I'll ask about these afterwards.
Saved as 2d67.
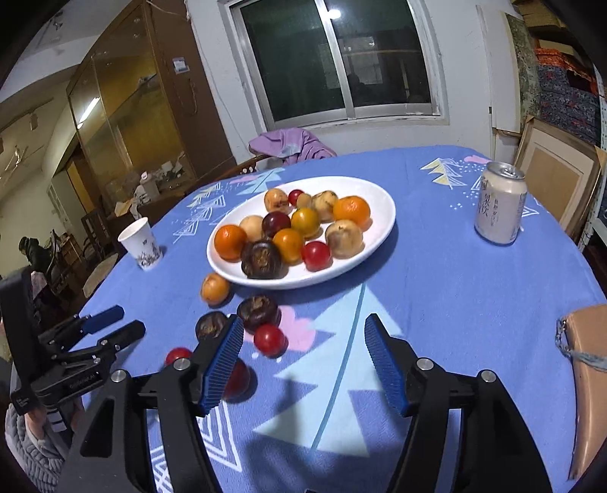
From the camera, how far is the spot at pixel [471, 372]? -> ~13.1cm.
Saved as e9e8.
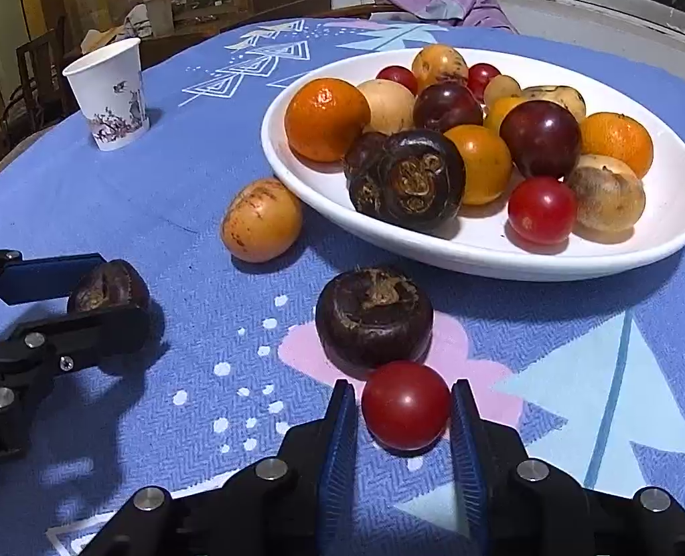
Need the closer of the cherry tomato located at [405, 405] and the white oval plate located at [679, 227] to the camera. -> The cherry tomato.
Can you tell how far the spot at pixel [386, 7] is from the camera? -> ~95.9cm.
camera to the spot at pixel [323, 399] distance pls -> ~14.0cm.
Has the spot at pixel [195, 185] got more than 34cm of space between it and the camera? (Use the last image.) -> No.
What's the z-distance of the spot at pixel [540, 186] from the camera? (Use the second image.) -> ~15.4cm.
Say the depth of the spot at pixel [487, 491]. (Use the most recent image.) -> ~7.0cm.
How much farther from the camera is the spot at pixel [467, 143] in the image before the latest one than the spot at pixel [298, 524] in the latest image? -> 93.6cm.
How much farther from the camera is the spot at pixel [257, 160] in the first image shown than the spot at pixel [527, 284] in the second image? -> 99.6cm.
